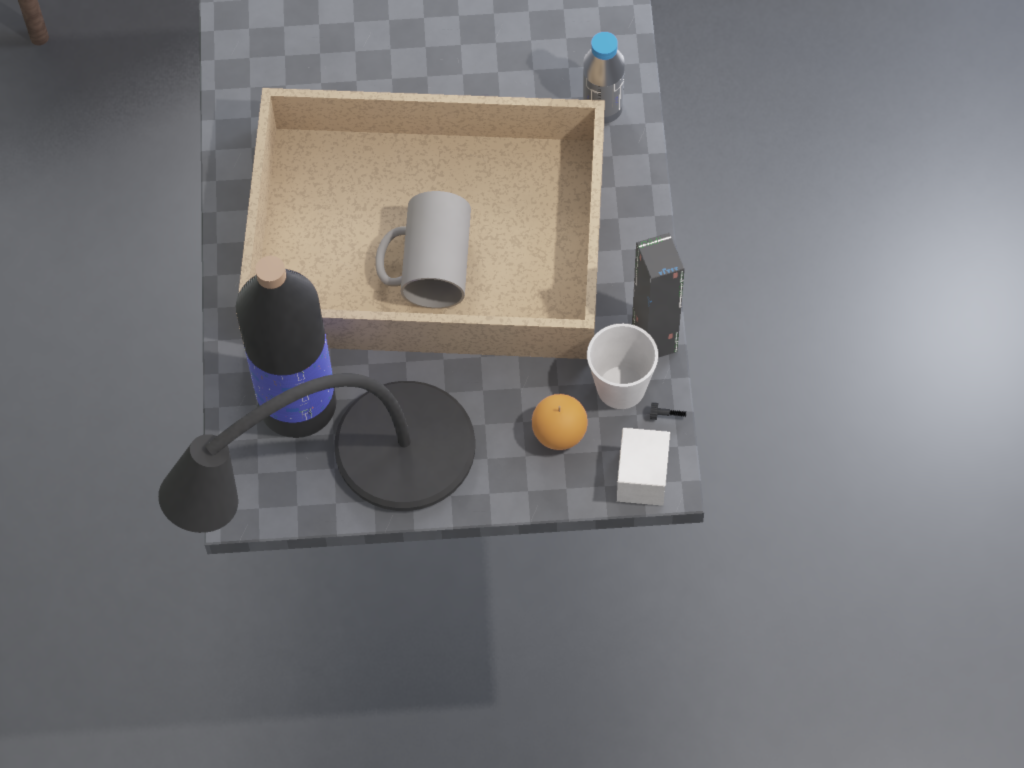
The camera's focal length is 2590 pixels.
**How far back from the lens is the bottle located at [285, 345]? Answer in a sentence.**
I'd say 2.71 meters.

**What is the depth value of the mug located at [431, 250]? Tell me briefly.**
2.93 meters, roughly.

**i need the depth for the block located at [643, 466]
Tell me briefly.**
Close to 2.83 meters.

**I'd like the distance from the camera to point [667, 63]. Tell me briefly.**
3.89 meters from the camera.

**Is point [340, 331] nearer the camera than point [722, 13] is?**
Yes

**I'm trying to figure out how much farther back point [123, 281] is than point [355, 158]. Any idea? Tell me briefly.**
Something like 0.67 meters.

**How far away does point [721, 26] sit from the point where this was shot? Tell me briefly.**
Estimated at 3.92 meters.

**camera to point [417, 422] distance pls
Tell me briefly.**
Maybe 2.90 meters.

